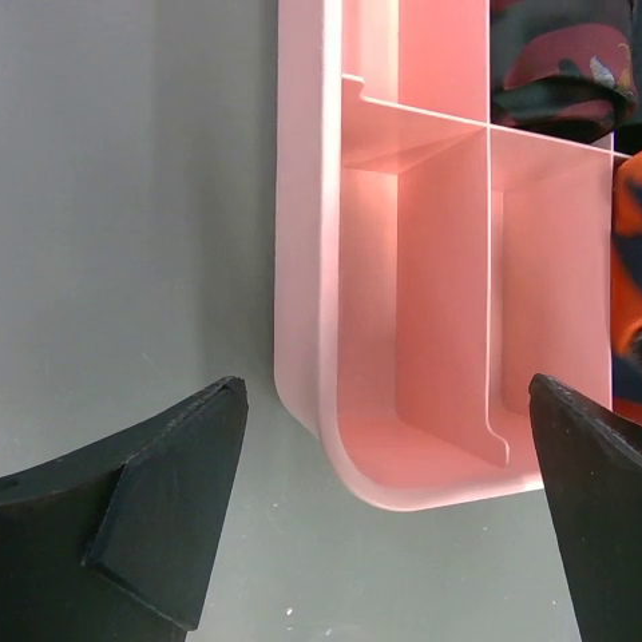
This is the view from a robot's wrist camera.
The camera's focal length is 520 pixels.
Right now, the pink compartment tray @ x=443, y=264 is 3 inches from the gripper tips.
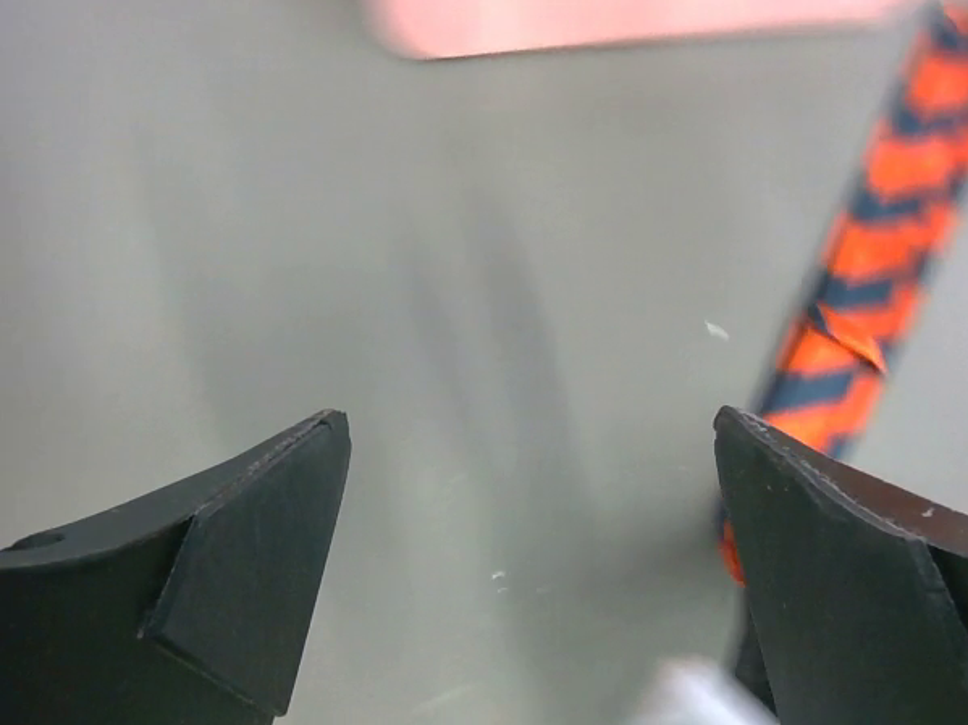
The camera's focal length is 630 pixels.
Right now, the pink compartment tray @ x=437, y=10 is 7 inches from the gripper tips.
